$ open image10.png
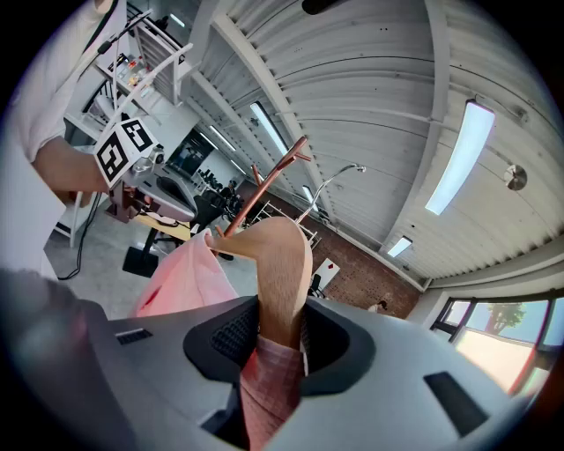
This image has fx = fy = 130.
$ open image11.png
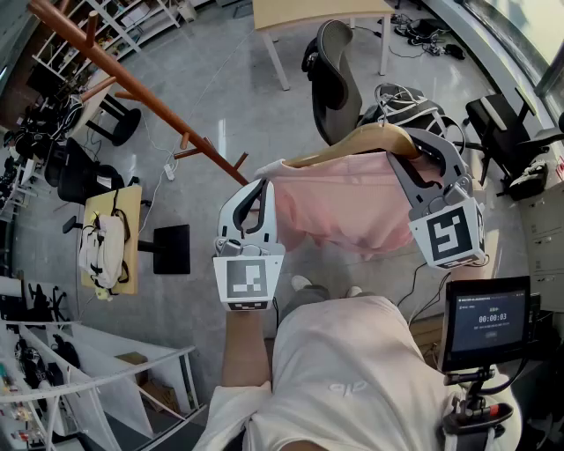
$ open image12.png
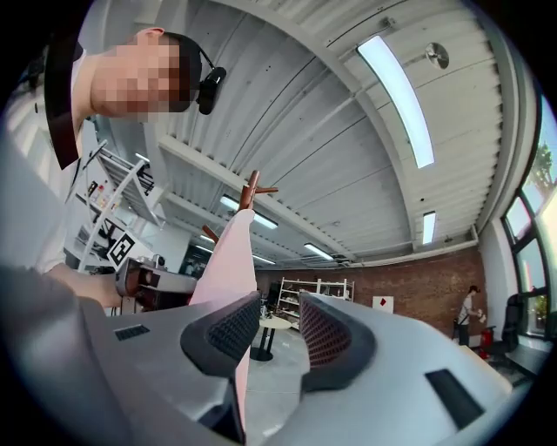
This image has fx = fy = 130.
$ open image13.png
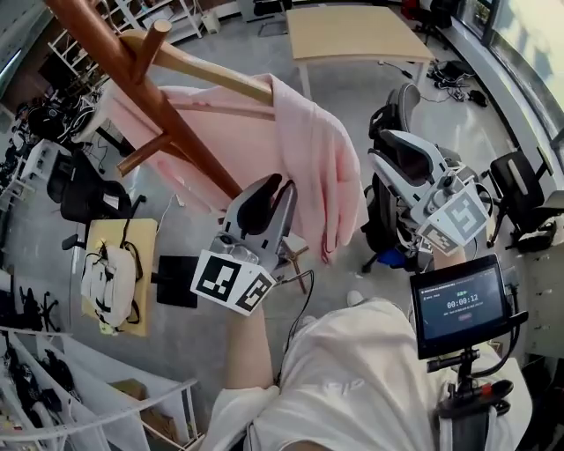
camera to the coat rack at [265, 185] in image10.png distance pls Its depth is about 0.55m.
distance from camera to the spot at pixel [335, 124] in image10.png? 1.46m.
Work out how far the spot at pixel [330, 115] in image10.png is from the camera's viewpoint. 1.38m.
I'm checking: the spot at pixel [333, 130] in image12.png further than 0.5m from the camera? yes
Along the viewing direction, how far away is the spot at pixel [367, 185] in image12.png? Estimated at 1.61m.
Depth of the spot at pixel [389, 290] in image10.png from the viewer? 3.07m, roughly.
